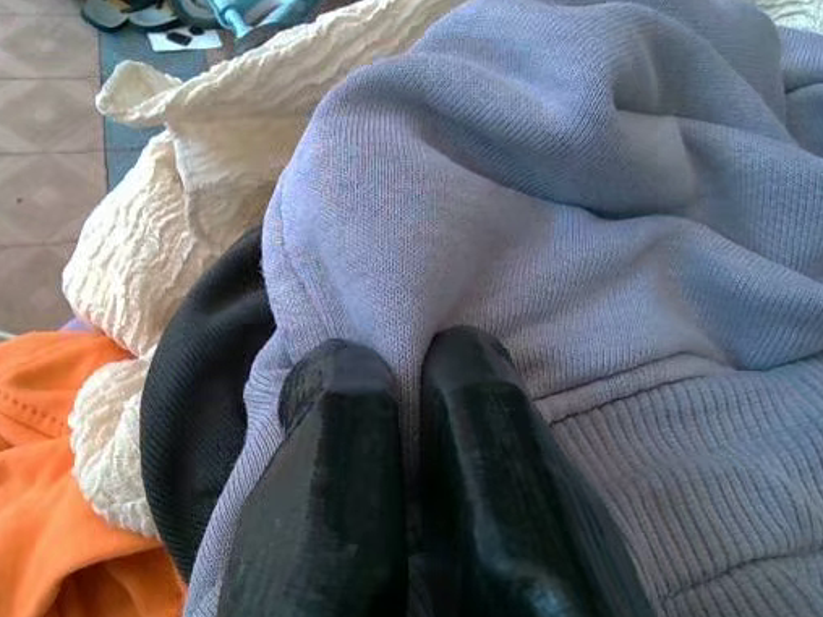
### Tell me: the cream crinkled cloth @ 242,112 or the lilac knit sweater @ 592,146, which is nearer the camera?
the lilac knit sweater

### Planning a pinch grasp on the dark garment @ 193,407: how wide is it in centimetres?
~1.8 cm

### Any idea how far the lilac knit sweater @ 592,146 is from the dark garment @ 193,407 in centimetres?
~7.9 cm

